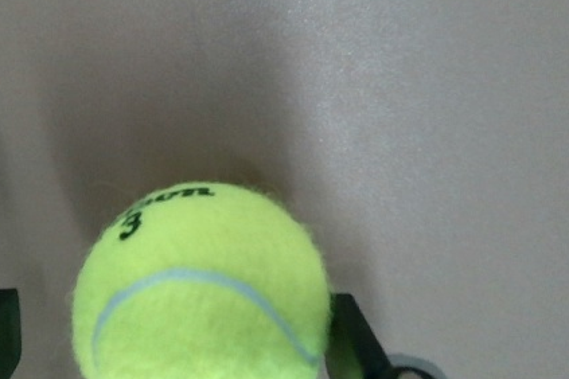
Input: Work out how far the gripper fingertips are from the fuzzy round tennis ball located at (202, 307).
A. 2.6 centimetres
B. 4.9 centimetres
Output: B
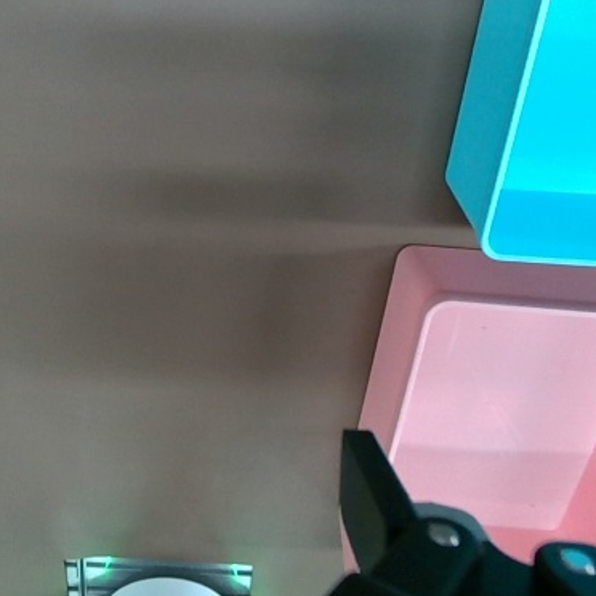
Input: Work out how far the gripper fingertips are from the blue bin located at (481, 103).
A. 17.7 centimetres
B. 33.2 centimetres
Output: B
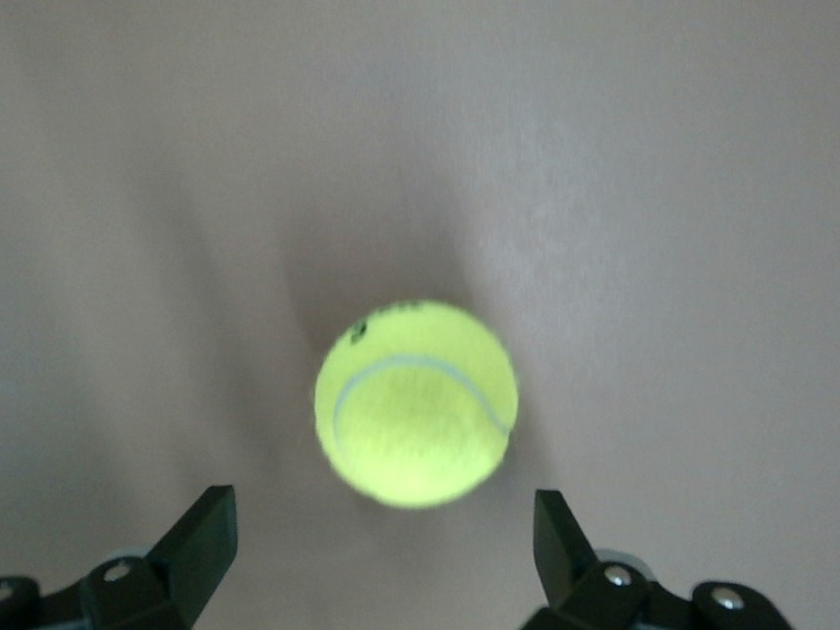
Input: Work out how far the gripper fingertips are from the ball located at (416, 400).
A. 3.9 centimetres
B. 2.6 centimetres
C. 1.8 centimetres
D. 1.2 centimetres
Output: A
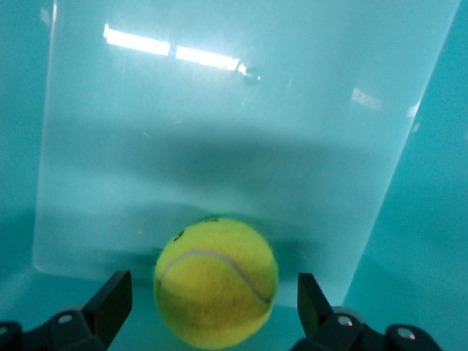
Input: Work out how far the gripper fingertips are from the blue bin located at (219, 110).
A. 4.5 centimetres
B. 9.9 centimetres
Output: B
